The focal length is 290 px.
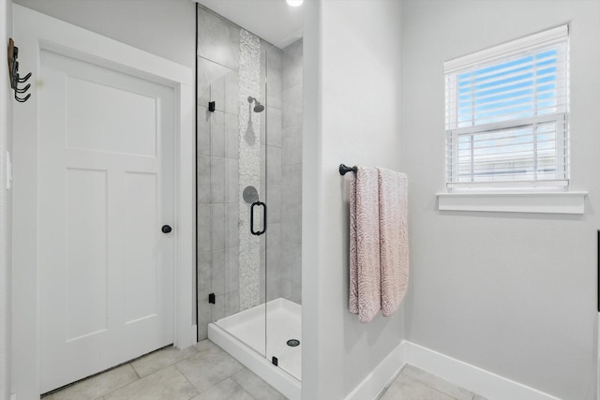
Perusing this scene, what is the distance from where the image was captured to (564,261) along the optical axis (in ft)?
4.62

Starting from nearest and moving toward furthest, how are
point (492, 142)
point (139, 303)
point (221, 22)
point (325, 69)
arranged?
1. point (325, 69)
2. point (492, 142)
3. point (139, 303)
4. point (221, 22)

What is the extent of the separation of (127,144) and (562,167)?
254 cm

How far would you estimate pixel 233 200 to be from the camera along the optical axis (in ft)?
7.12

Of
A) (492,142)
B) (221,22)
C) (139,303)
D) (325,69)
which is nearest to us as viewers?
(325,69)

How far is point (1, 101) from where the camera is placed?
2.45 feet

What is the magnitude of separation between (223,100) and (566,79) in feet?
6.78

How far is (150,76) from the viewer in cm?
197

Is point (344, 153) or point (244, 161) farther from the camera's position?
point (244, 161)

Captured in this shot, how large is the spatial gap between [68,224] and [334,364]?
172 centimetres

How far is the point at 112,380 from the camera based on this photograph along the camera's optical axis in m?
1.75

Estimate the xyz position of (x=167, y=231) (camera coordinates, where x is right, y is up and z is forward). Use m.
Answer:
(-0.98, -0.24, 2.11)

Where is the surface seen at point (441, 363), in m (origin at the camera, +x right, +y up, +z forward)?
(0.88, -1.02, 1.78)

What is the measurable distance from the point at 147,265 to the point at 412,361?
1945 mm

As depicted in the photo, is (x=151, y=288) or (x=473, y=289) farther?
(x=151, y=288)

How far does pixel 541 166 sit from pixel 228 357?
2.25 metres

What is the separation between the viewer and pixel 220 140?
2.21 m

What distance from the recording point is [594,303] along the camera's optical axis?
4.37 ft

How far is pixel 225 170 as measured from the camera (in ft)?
7.24

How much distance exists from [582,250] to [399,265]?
84cm

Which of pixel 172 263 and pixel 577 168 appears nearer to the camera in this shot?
pixel 577 168

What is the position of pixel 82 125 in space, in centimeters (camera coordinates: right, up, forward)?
(-134, 46, 175)

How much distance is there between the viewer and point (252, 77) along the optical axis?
2080mm
